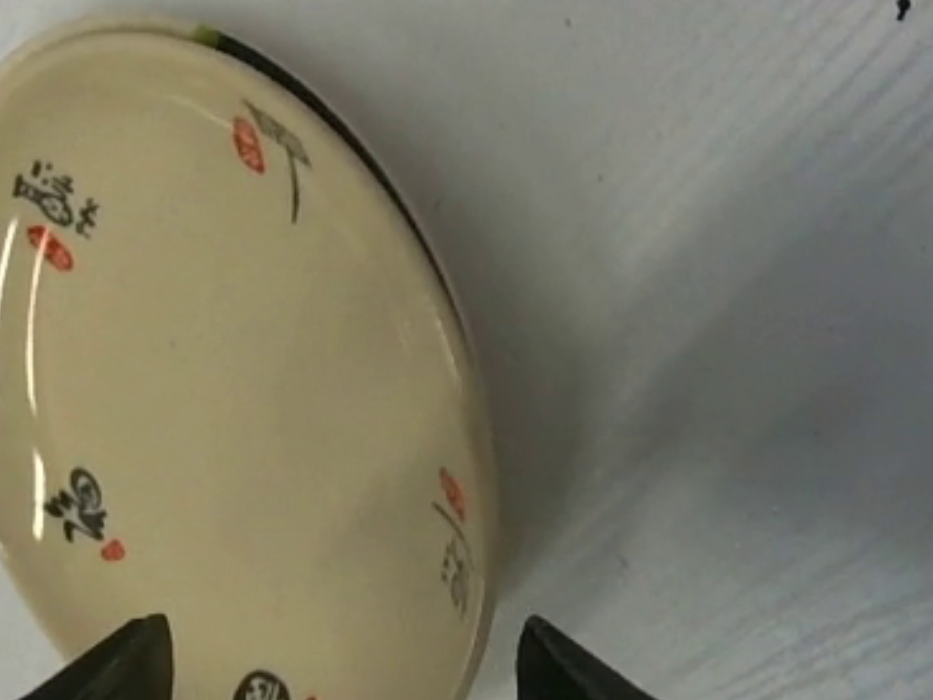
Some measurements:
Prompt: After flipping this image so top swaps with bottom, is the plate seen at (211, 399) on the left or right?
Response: left

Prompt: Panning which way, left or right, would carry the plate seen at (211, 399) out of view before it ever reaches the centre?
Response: right

